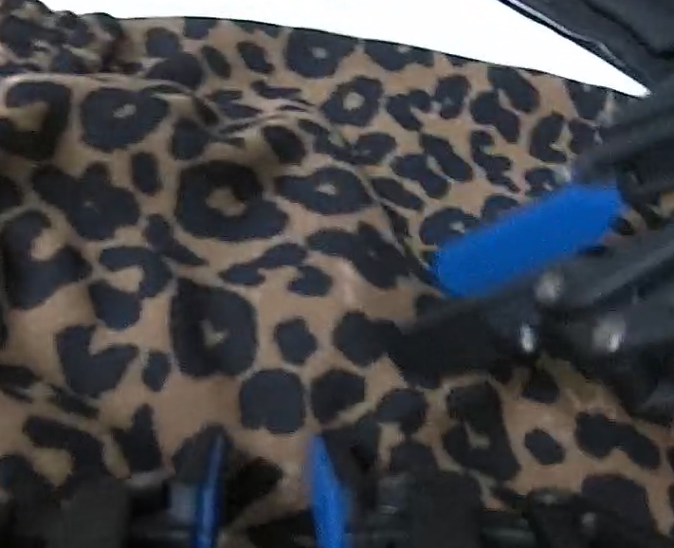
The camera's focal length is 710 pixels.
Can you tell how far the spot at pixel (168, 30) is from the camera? Roughly 0.26 meters from the viewpoint.
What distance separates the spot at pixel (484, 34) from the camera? 0.35 meters or so.
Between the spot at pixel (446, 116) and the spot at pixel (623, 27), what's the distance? 0.16 meters
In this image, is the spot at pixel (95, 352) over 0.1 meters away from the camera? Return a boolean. true
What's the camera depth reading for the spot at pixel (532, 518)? Somewhere near 0.09 meters.
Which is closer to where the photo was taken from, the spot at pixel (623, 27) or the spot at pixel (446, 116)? The spot at pixel (446, 116) is closer.
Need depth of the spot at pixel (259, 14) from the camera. 0.33 meters or so.
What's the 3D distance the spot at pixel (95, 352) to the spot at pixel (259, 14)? Looks like 0.23 meters.
